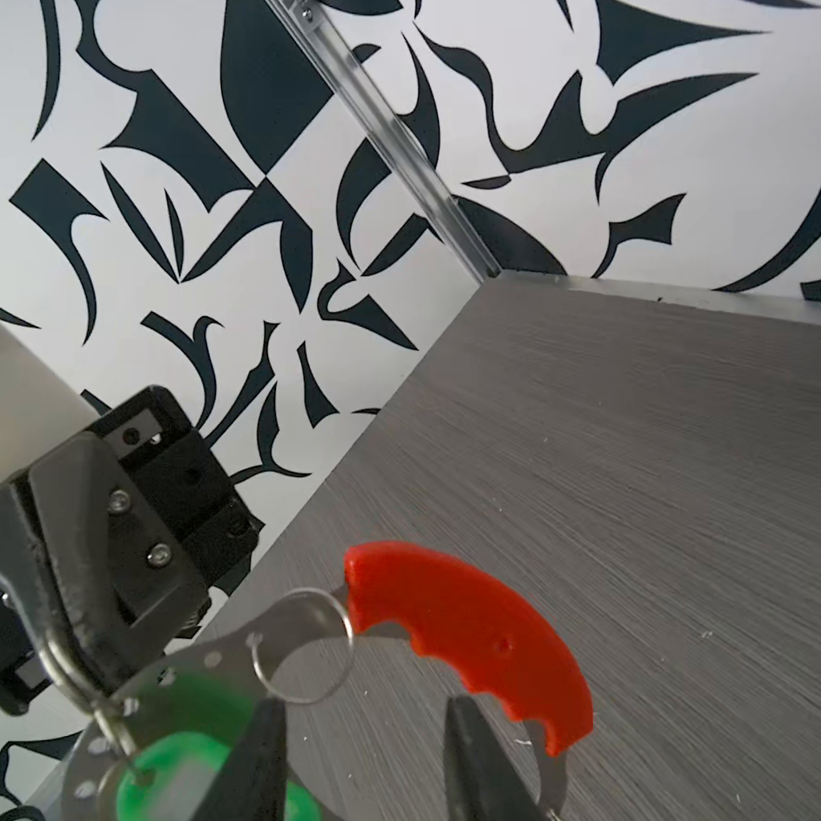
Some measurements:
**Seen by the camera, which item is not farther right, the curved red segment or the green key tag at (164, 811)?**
The green key tag

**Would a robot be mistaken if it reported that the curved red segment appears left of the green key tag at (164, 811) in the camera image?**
Yes

